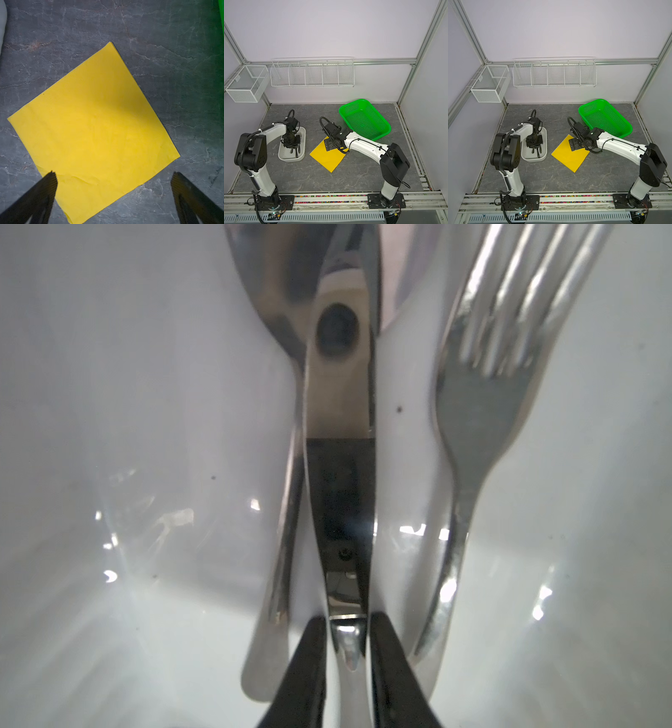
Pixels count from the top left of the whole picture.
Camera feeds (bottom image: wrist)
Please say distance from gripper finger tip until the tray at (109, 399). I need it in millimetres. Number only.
89
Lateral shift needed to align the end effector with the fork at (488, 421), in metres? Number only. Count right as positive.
0.036
